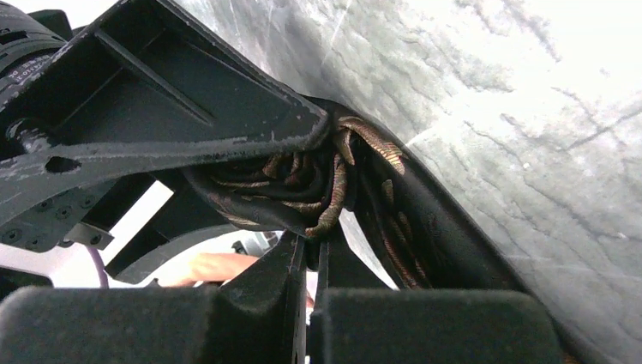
Please estimate how far pixel (252,160) lies from pixel (94,159). (Unit: meters) No need to be exact. Tell me briefly.
Roughly 0.05m.
What's the depth of pixel (125,134) in this frame (meters)? No need to be exact. Answer in a sentence.
The camera is 0.12m from pixel (125,134).
Pixel (125,134) is how far from pixel (453,183) (meters)? No need to be exact. Answer in a sentence.
That's roughly 0.10m.
Of pixel (453,183) and pixel (43,111), which one is farther from the camera? Answer in a sentence.
Pixel (43,111), it's more distant.
Judging by depth only, is pixel (94,159) nearer to the viewer than pixel (252,160)?
Yes
Pixel (543,153) or pixel (231,198), which one's closer? Answer in a sentence.
That would be pixel (543,153).
